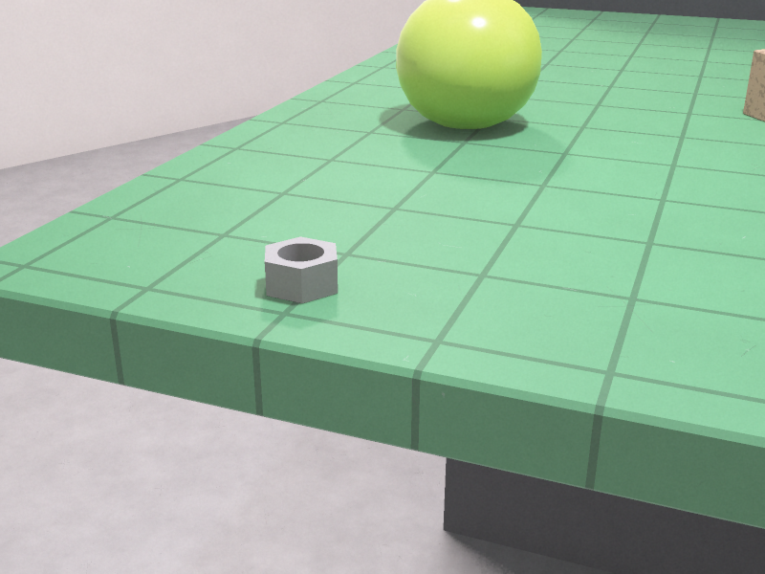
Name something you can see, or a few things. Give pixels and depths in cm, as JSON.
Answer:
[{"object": "nut", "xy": [301, 275], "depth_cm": 31.9}]

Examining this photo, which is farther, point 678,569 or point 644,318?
point 678,569

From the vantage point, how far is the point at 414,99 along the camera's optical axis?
51.1 centimetres

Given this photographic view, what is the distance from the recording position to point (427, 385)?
28.2 cm

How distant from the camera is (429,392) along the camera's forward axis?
0.283m

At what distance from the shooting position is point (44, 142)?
2772mm

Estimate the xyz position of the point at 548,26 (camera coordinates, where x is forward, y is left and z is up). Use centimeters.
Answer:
(84.5, -15.2, 23.9)

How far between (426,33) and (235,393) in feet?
0.848

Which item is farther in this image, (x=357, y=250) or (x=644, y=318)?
(x=357, y=250)

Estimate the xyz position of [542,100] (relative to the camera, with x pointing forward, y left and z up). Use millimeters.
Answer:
(591, -103, 119)

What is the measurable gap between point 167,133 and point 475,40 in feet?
8.877

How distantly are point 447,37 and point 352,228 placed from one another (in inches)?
5.87

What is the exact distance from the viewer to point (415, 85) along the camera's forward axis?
50.2 centimetres

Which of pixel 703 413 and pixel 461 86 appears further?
pixel 461 86

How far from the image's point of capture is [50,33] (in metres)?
2.679

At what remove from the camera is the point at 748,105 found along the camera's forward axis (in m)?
0.556

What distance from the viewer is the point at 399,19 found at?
3.585 meters

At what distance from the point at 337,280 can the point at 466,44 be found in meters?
0.205
